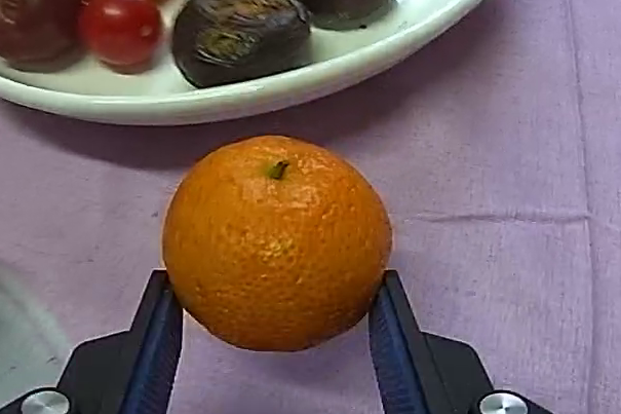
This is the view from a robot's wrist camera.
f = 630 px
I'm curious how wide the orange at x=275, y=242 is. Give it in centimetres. 4.2 cm
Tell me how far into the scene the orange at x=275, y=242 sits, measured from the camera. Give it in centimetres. 10.6 cm
